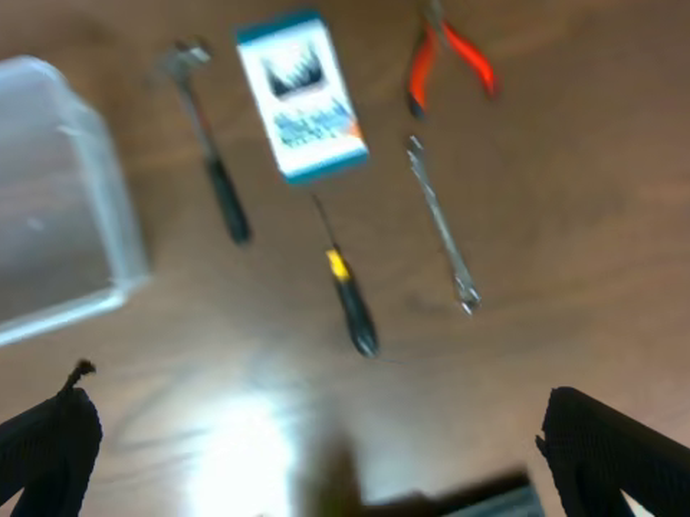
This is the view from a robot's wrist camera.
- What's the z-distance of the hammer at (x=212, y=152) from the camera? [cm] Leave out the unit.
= 41.0
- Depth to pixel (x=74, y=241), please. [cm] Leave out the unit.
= 40.9
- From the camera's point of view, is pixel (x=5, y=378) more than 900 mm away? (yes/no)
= No.
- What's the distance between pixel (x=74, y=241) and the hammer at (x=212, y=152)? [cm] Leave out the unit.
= 15.1
